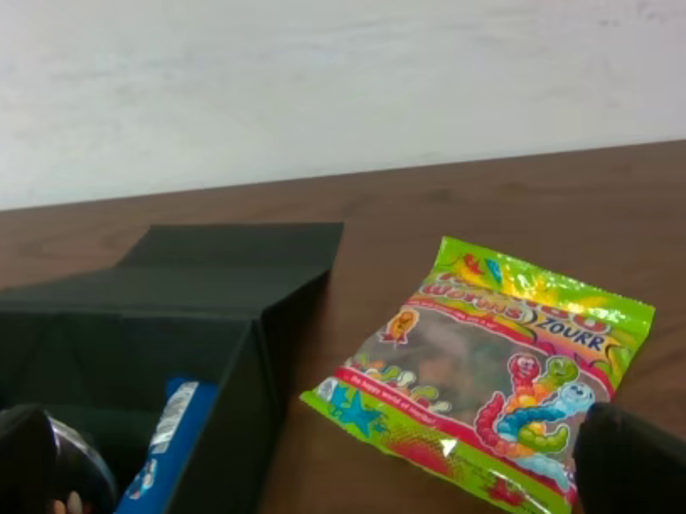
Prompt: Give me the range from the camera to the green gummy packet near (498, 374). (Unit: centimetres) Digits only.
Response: 29.9

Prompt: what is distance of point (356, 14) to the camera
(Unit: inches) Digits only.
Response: 20.9

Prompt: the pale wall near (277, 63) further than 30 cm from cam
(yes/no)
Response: Yes.

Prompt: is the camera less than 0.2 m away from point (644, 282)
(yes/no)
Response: No.

